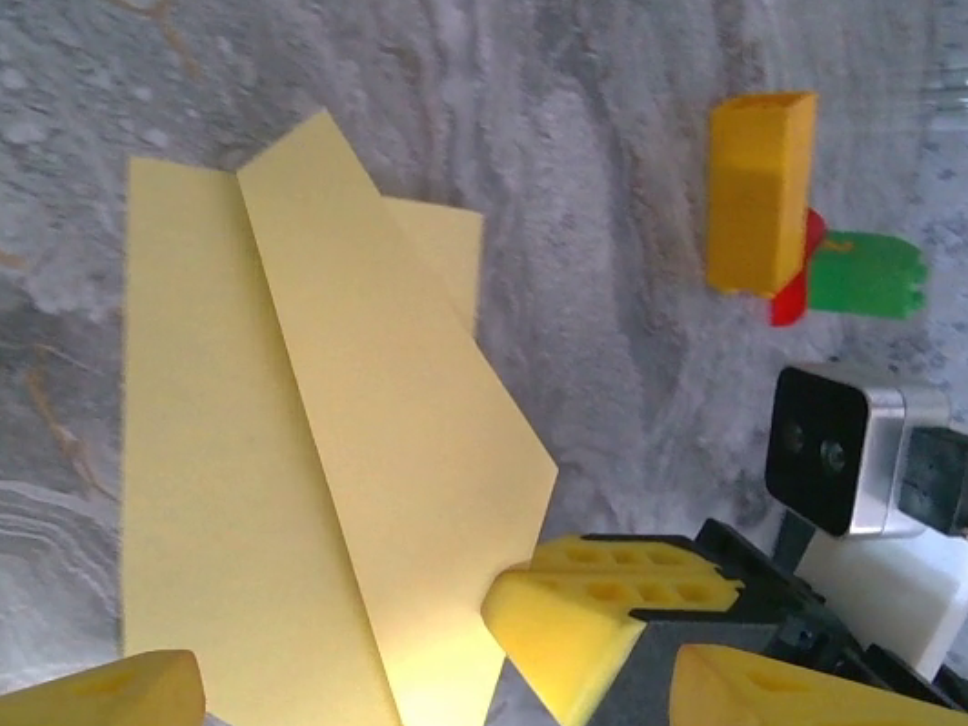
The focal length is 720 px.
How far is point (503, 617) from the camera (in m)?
0.186
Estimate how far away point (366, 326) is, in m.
0.166
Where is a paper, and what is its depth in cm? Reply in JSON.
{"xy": [335, 472], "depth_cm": 16.9}
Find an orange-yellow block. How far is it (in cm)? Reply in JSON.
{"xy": [761, 131], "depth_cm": 28.3}
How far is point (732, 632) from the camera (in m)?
0.168
